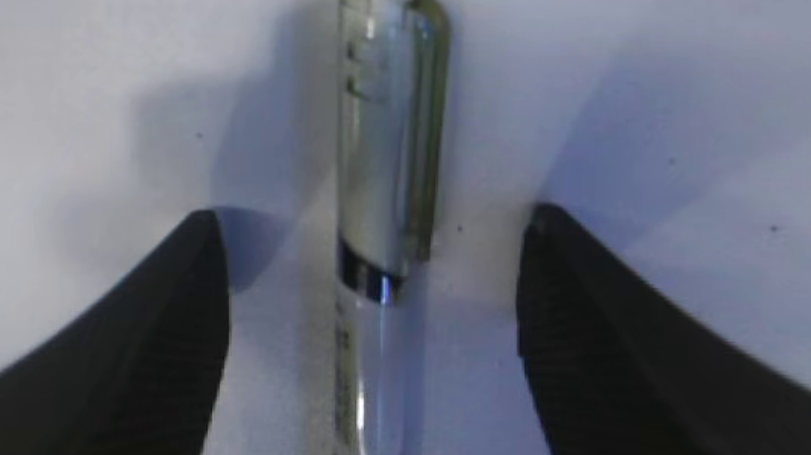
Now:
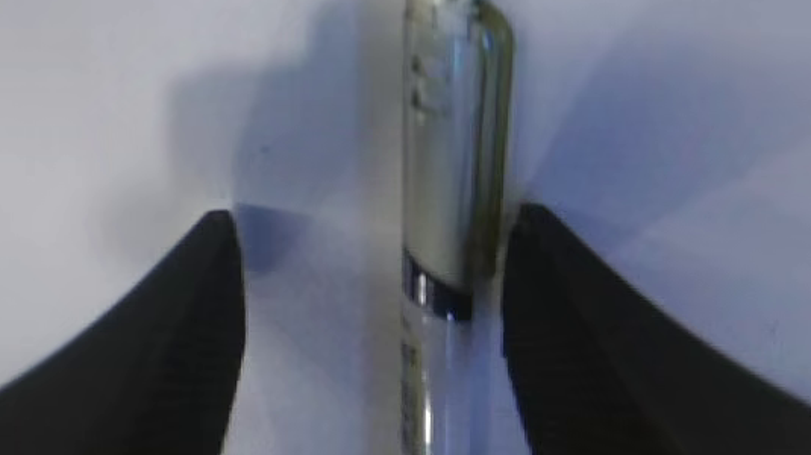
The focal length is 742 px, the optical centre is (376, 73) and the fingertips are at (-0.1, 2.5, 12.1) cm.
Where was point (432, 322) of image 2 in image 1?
[366, 306]
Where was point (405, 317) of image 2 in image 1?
[339, 303]
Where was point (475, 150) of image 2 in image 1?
[410, 136]
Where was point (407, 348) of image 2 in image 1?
[340, 333]
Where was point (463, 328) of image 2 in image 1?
[396, 311]
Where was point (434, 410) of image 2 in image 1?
[366, 394]
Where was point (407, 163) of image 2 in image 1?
[341, 149]
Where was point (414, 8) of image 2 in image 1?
out of view
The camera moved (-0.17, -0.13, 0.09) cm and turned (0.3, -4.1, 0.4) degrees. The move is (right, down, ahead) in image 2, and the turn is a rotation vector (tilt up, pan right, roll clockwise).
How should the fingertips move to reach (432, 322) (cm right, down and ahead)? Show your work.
Match in image 1: (366, 306)
Lens distortion: small
Corrected for the turn = (366, 306) rotated by (-0.3, 4.1, -0.4) degrees = (421, 311)
Shift in x = 421 − 432 = -11 px
Pixels from centre = 421 − 376 = 45 px
Depth = (focal length × move right − pixels from centre × move ahead) ÷ shift = (742 × (-0.17) − 45 × 0.09) ÷ (-11) = (-126.14 − 4.05) ÷ (-11) = -130.19 ÷ (-11) = 11.8 cm
Right of the camera = (x − centre x) × depth ÷ focal length = (432 − 376) × 11.8 ÷ 742 = 0.9 cm
Down from the camera = (y − centre y) × depth ÷ focal length = (322 − 73) × 11.8 ÷ 742 = 4.0 cm
From the fingertips = (right, down, depth) − fingertips = (0.9, 4.0, 11.8) − (-0.1, 2.5, 12.1) = (1.0, 1.5, -0.3) cm
Would closing now pinch that exact spot? maybe
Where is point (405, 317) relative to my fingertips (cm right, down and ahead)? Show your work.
Match in image 1: (339, 303)
Lens distortion: small, but the point shifts too little to triangulate reliably
Estimated depth ≈ 11.7 cm
Right of the camera = (x − centre x) × depth ÷ focal length = (405 − 376) × 11.7 ÷ 742 = 0.5 cm
Down from the camera = (y − centre y) × depth ÷ focal length = (317 − 73) × 11.7 ÷ 742 = 3.8 cm
From the fingertips = (right, down, depth) − fingertips = (0.5, 3.8, 11.7) − (-0.1, 2.5, 12.1) = (0.6, 1.3, -0.4) cm
Would closing now pinch that exact spot? maybe
